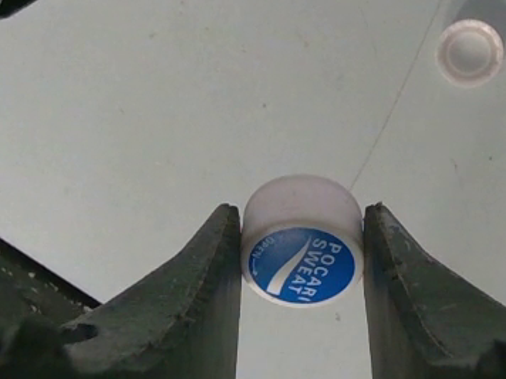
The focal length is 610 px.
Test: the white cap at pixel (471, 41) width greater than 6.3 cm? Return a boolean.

False

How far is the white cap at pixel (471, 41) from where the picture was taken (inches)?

It's about 11.4 in away.

